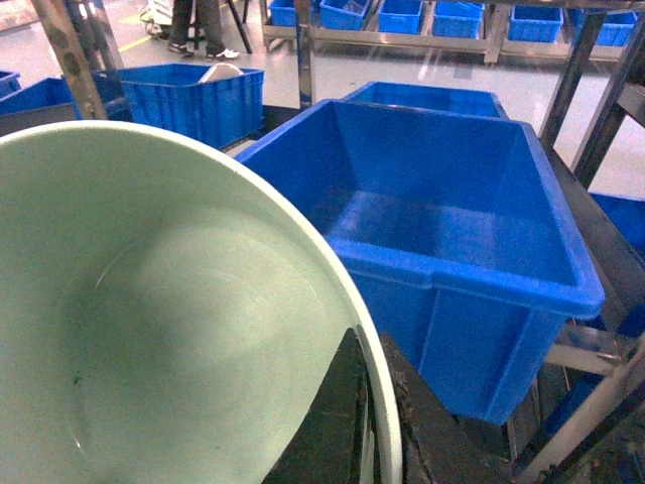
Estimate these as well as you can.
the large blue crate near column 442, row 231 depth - 67.6 cm.
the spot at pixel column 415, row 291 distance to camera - 31.0 cm.
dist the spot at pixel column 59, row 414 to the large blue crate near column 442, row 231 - 62.8 cm.
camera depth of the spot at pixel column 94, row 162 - 8.1 cm.
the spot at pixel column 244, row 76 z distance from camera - 105.8 cm.
